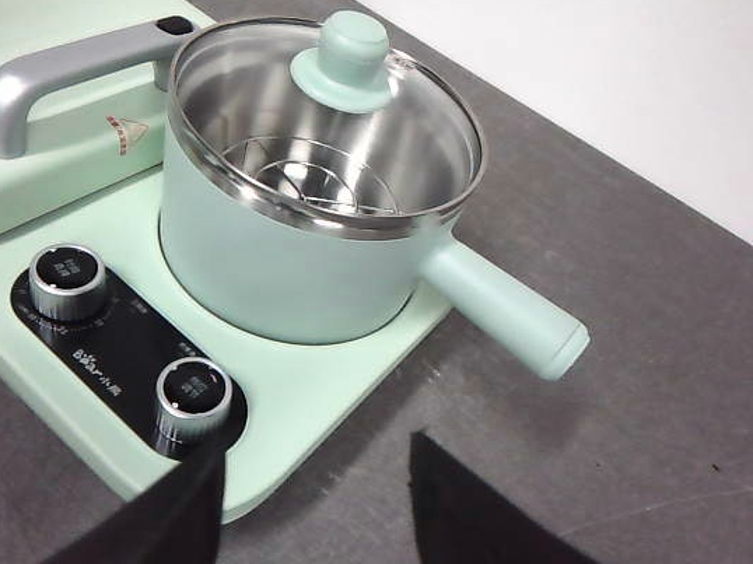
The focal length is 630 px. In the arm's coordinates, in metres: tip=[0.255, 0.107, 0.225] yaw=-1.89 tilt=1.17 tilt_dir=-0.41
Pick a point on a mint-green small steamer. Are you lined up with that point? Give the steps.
Mint-green small steamer: pixel (307, 258)
Going straight down, the gripper lands: below the picture
Error right in the picture: about 0.010 m
Error up in the picture: about 0.144 m
Picture right, in the arm's axes = (cos(yaw), sin(yaw)) = (cos(-1.89), sin(-1.89)) = (-0.314, -0.949)
Picture up, in the arm's axes = (-sin(yaw), cos(yaw)) = (0.949, -0.314)
Move = error right * picture right + error up * picture up = 0.010 * (-0.314, -0.949) + 0.144 * (0.949, -0.314) = (0.134, -0.055) m
New position = tip + move = (0.255, 0.107) + (0.134, -0.055) = (0.389, 0.052) m
Length of the move = sqrt(0.134^2 + (-0.055)^2) = 0.145 m
Lined up (within 0.02 m)? 0.145 >= 0.02, so no
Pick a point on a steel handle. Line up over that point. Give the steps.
Steel handle: pixel (67, 65)
Going straight down, the gripper lands: below the picture
Error right in the picture: about -0.114 m
Error up in the picture: about 0.232 m
Picture right, in the arm's axes = (cos(yaw), sin(yaw)) = (cos(-1.89), sin(-1.89)) = (-0.314, -0.949)
Picture up, in the arm's axes = (-sin(yaw), cos(yaw)) = (0.949, -0.314)
Move = error right * picture right + error up * picture up = -0.114 * (-0.314, -0.949) + 0.232 * (0.949, -0.314) = (0.256, 0.035) m
New position = tip + move = (0.255, 0.107) + (0.256, 0.035) = (0.511, 0.142) m
Length of the move = sqrt(0.256^2 + 0.035^2) = 0.258 m
Lined up before the move (within 0.02 m)? 0.258 >= 0.02, so no
